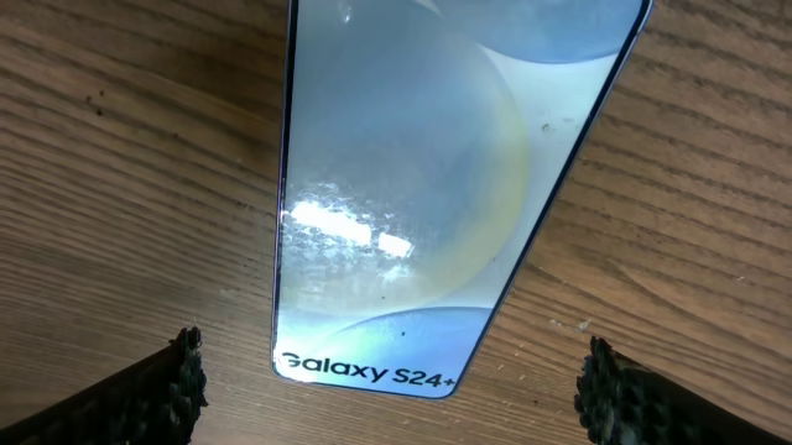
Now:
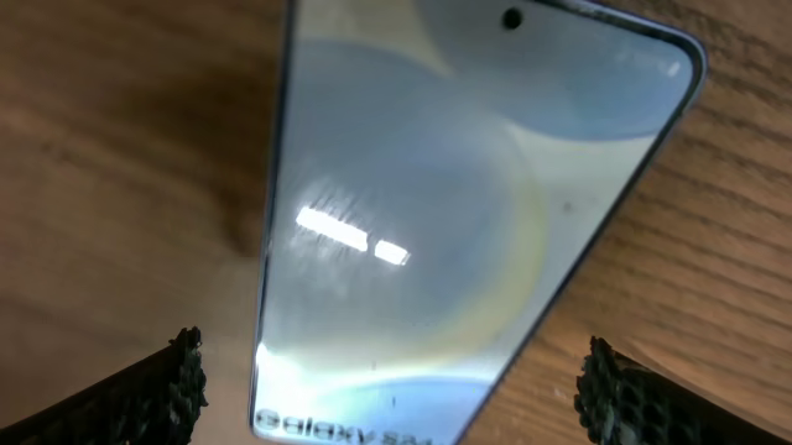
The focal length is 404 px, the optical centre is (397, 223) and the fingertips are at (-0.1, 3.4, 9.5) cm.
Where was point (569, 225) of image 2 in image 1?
[549, 147]
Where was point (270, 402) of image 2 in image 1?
[289, 345]
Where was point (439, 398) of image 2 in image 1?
[445, 328]
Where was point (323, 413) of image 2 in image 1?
[339, 352]
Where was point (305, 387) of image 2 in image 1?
[320, 329]
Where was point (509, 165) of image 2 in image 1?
[492, 92]
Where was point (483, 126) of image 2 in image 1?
[468, 58]
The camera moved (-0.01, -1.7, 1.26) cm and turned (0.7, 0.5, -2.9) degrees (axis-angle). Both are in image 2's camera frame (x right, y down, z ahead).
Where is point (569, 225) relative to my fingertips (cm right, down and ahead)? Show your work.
Same point in image 1: (549, 147)
Lens distortion: small
Corrected for the turn = (549, 147) rotated by (-0.7, -0.5, 2.9) degrees = (548, 160)
Disparity in y = 160 − 225 = -65 px
Pixels from centre = 160 − 223 = -63 px
Depth = (focal length × move down − pixels from centre × move ahead) ÷ disparity = (404 × (-1.7) − (-63) × 1.26) ÷ (-65) = (-686.8 − (-79.38)) ÷ (-65) = -607.42 ÷ (-65) = 9.3 cm
Right of the camera = (x − centre x) × depth ÷ focal length = (569 − 397) × 9.3 ÷ 404 = 4.0 cm
Down from the camera = (y − centre y) × depth ÷ focal length = (225 − 223) × 9.3 ÷ 404 = 0.0 cm
Offset = (right, down, depth) − fingertips = (4.0, 0.0, 9.3) − (-0.1, 3.4, 9.5) = (4.1, -3.4, -0.2) cm
If I closed now, would that point be between the fingertips? no
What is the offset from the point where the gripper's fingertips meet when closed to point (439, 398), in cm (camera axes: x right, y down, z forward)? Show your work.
Same point in image 1: (445, 328)
Lens distortion: small
Corrected for the turn = (445, 328) rotated by (-0.7, -0.5, 2.9) degrees = (436, 335)
Disparity in y = 335 − 398 = -63 px
Pixels from centre = 335 − 223 = 112 px
Depth = (focal length × move down − pixels from centre × move ahead) ÷ disparity = (404 × (-1.7) − 112 × 1.26) ÷ (-63) = (-686.8 − 141.12) ÷ (-63) = -827.92 ÷ (-63) = 13.1 cm
Right of the camera = (x − centre x) × depth ÷ focal length = (439 − 397) × 13.1 ÷ 404 = 1.4 cm
Down from the camera = (y − centre y) × depth ÷ focal length = (398 − 223) × 13.1 ÷ 404 = 5.7 cm
Offset = (right, down, depth) − fingertips = (1.4, 5.7, 13.1) − (-0.1, 3.4, 9.5) = (1.5, 2.3, 3.6) cm
If I closed now, would that point be between the fingertips? no
